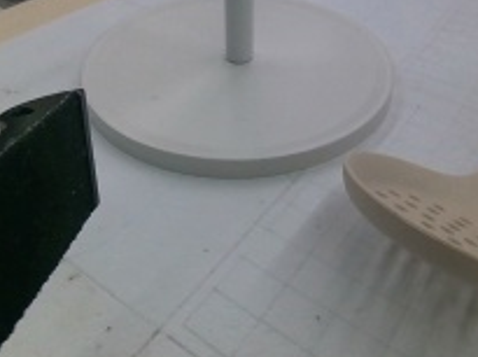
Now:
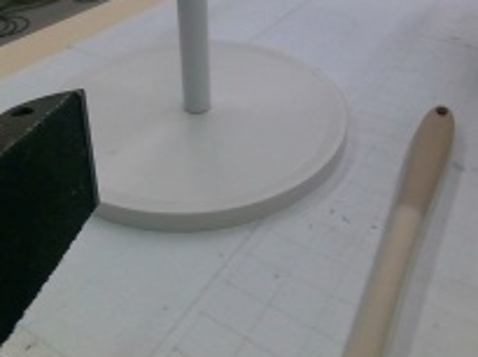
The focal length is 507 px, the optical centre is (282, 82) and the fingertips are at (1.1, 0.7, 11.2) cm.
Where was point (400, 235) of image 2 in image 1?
[445, 194]
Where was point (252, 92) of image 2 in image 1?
[296, 45]
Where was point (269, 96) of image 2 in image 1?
[312, 50]
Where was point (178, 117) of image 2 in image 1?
[219, 67]
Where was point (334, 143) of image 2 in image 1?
[379, 99]
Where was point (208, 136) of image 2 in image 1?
[250, 86]
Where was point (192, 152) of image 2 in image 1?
[233, 101]
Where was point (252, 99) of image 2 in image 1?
[295, 52]
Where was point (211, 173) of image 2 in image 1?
[252, 122]
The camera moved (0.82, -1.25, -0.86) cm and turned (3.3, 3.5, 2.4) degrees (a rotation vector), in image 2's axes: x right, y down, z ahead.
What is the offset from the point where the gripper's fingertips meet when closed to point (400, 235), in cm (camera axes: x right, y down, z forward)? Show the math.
Match in image 1: (445, 194)
Lens distortion: small
With the camera's turn undone = (445, 194) rotated by (-3.3, -3.5, -2.4) degrees = (419, 216)
Parallax in x = 419 − 400 = 19 px
Pixels from centre = 419 − 282 = 137 px
Depth = (focal length × move right − pixels from centre × move ahead) ÷ parallax = (507 × 0.82 − 137 × (-0.86)) ÷ 19 = (415.74 − (-117.82)) ÷ 19 = 533.56 ÷ 19 = 28.1 cm
Right of the camera = (x − centre x) × depth ÷ focal length = (400 − 282) × 28.1 ÷ 507 = 6.5 cm
Down from the camera = (y − centre y) × depth ÷ focal length = (235 − 82) × 28.1 ÷ 507 = 8.5 cm
From the fingertips = (right, down, depth) − fingertips = (6.5, 8.5, 28.1) − (1.1, 0.7, 11.2) = (5.4, 7.8, 16.9) cm
Would the fingertips close on that exact spot? no
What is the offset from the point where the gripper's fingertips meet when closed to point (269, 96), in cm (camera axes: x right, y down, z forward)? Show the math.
Match in image 1: (312, 50)
Lens distortion: small
With the camera's turn undone = (312, 50) rotated by (-3.3, -3.5, -2.4) degrees = (280, 79)
Parallax in y = 79 − 96 = -17 px
Pixels from centre = 79 − 82 = -3 px
Depth = (focal length × move down − pixels from centre × move ahead) ÷ parallax = (507 × (-1.25) − (-3) × (-0.86)) ÷ (-17) = (-633.75 − 2.58) ÷ (-17) = -636.33 ÷ (-17) = 37.4 cm
Right of the camera = (x − centre x) × depth ÷ focal length = (269 − 282) × 37.4 ÷ 507 = -1.0 cm
Down from the camera = (y − centre y) × depth ÷ focal length = (96 − 82) × 37.4 ÷ 507 = 1.0 cm
From the fingertips = (right, down, depth) − fingertips = (-1.0, 1.0, 37.4) − (1.1, 0.7, 11.2) = (-2.1, 0.3, 26.2) cm
Would the fingertips close on that exact spot? no
